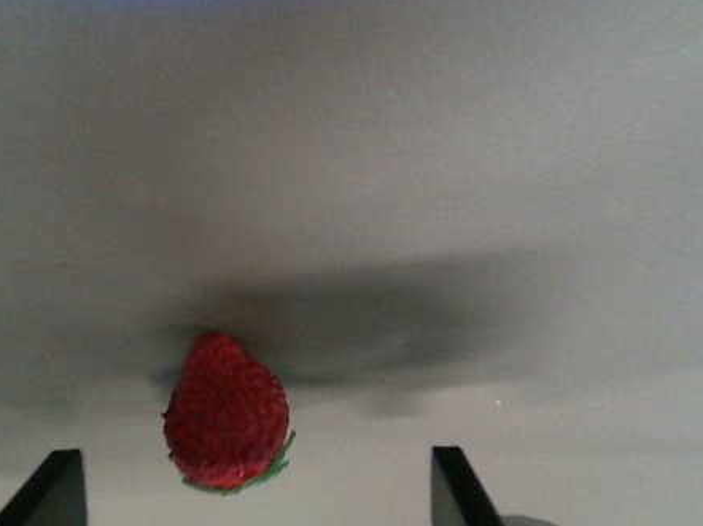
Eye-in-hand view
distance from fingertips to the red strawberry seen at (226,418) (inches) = 1.2
